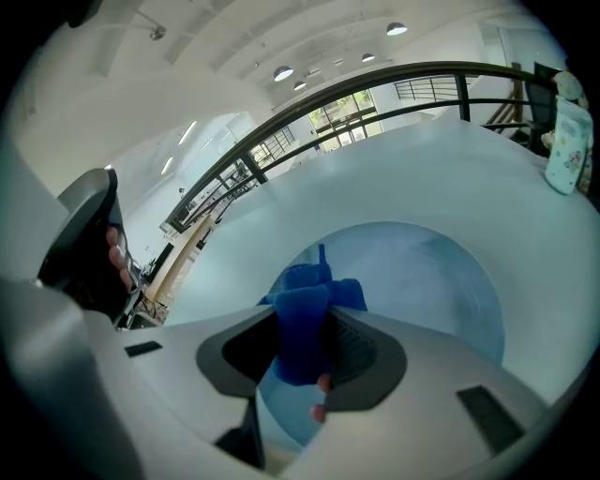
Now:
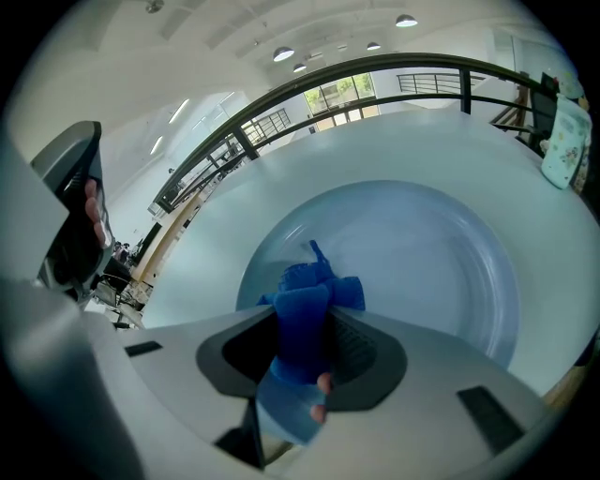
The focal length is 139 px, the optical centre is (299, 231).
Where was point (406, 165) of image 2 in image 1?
[412, 191]
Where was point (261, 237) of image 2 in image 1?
[277, 269]
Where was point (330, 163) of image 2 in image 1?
[338, 191]
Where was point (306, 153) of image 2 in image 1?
[314, 178]
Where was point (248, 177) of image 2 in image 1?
[260, 203]
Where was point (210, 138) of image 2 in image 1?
[219, 162]
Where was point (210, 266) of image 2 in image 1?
[228, 295]
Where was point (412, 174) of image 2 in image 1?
[418, 202]
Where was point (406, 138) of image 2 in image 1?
[411, 159]
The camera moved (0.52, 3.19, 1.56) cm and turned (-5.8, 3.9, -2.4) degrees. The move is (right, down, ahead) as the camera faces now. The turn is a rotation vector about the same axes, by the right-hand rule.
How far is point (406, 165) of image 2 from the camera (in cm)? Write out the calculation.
In image 1: (412, 191)
Lens distortion: too large to triangulate
Depth ≈ 19.6 cm
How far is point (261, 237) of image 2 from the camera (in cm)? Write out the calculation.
In image 1: (277, 269)
Lens distortion: small
Without the rotation = (277, 269) rotated by (5.8, -3.9, 2.4) degrees = (266, 254)
Shift in y = 254 - 237 = 17 px
Pixels from centre = 254 - 231 = 23 px
Depth = (focal length * move down - pixels from centre * move ahead) / shift = (139 * 3.19 - 23 * 1.56) / 17 = (443.41 - 35.88) / 17 = 407.53 / 17 = 24.0 cm
